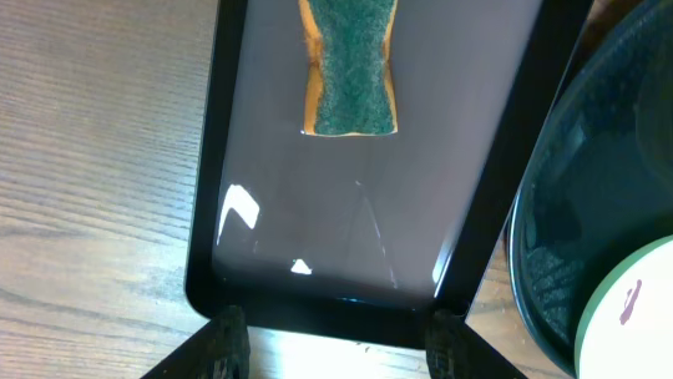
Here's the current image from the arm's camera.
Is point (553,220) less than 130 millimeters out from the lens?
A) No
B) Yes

A

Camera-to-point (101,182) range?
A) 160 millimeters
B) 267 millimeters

B

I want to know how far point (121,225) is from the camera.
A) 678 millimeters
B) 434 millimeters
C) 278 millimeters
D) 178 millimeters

C

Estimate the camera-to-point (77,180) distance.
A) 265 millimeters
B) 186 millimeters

A

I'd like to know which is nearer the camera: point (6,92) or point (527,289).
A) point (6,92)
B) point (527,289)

A

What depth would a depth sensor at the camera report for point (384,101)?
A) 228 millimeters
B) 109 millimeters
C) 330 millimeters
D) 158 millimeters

A

